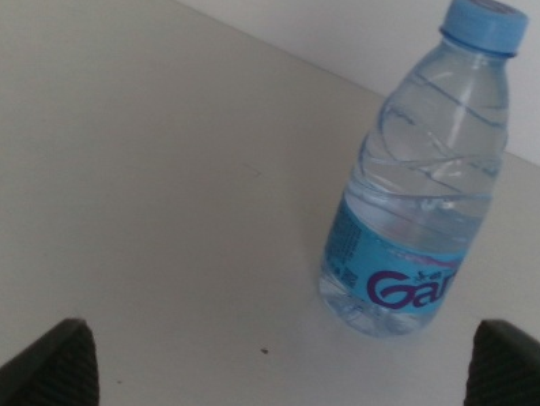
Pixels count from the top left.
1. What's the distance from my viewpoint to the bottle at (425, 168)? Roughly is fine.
About 10 inches
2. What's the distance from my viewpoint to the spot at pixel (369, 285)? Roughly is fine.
About 12 inches
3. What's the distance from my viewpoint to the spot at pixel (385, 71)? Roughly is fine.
About 22 inches
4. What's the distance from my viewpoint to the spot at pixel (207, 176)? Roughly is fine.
About 16 inches
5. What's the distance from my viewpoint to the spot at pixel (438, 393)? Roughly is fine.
About 12 inches
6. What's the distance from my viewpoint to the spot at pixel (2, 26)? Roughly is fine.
About 21 inches
